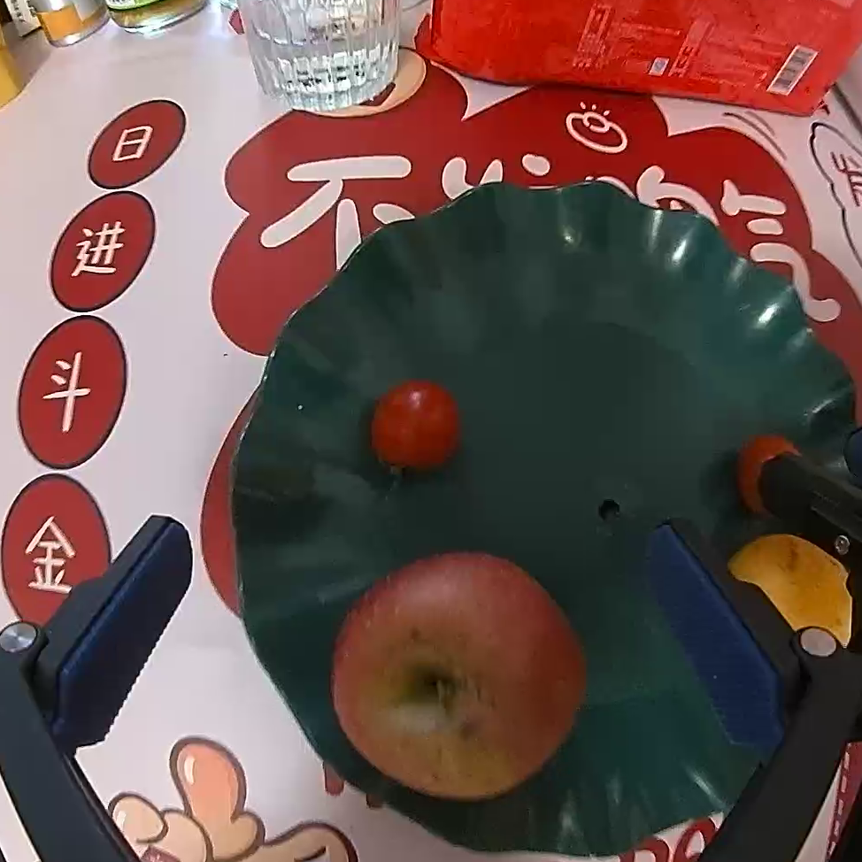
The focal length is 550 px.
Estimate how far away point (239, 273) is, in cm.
21.0
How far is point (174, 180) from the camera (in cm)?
22.8
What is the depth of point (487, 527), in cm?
17.1
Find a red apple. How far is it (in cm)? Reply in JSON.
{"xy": [458, 673], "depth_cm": 10.6}
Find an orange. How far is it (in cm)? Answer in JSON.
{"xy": [793, 584], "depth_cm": 12.4}
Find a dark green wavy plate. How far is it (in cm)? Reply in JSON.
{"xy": [550, 248], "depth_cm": 19.7}
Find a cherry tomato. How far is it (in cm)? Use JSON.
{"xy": [414, 425], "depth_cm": 16.3}
